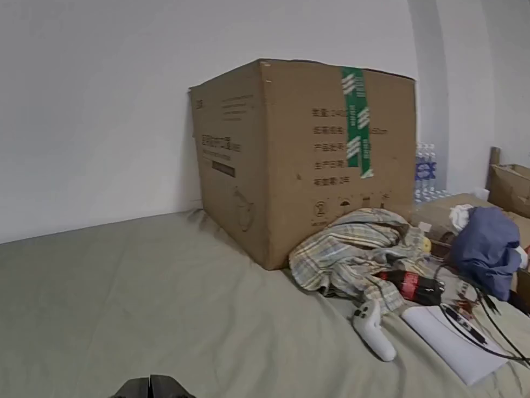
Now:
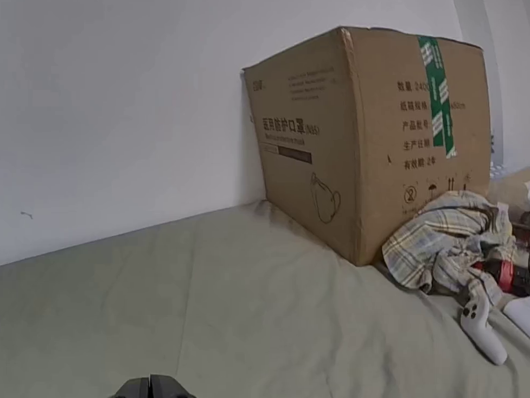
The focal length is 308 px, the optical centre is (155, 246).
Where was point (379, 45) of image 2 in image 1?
[298, 75]
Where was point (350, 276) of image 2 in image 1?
[257, 278]
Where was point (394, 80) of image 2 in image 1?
[310, 107]
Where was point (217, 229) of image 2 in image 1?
[150, 232]
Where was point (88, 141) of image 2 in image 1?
[41, 144]
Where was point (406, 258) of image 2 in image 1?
[308, 264]
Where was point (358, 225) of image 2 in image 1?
[267, 233]
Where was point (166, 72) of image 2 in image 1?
[118, 86]
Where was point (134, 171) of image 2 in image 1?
[81, 175]
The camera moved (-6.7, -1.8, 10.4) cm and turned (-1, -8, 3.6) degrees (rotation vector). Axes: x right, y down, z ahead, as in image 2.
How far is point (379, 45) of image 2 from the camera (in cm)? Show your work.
Match in image 1: (298, 75)
Lens distortion: too large to triangulate
Estimated depth ≈ 40.4 cm
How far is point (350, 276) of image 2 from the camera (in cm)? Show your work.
Match in image 1: (257, 278)
Lens distortion: too large to triangulate
Estimated depth ≈ 56.1 cm
